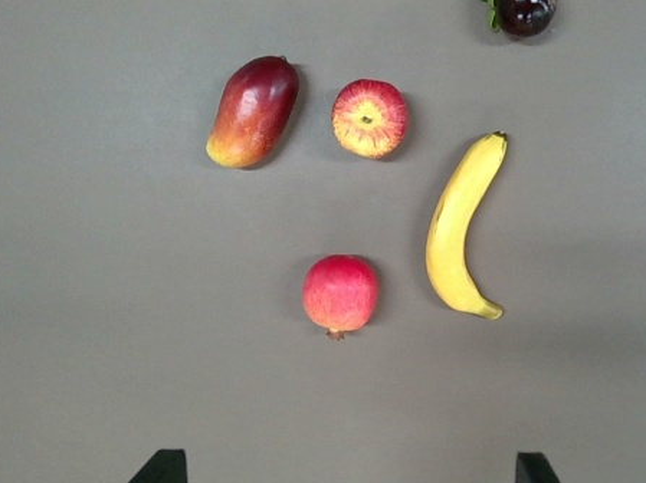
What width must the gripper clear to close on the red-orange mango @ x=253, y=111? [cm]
I'd say 6.5 centimetres.

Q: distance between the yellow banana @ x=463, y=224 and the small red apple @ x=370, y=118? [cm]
I get 13.9 centimetres.

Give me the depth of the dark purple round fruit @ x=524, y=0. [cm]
It's about 50.0 centimetres away.

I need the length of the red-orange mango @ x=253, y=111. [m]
Approximately 0.113 metres.

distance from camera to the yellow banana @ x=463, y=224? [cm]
I'd say 55.7 centimetres.

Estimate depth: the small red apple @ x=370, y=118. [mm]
The camera is 517 millimetres from the small red apple @ x=370, y=118.

